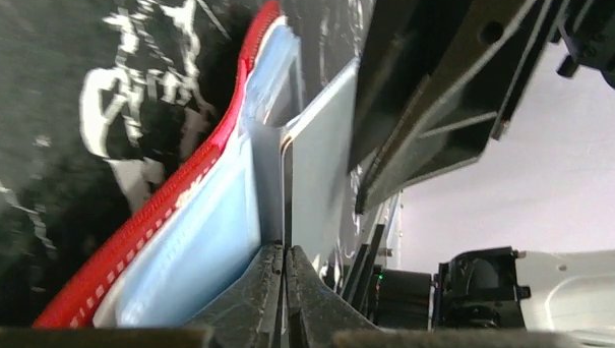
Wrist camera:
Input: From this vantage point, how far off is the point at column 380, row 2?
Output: 18.1 centimetres
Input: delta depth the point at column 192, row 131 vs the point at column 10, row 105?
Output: 5.8 centimetres
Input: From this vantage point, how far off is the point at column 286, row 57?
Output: 17.3 centimetres
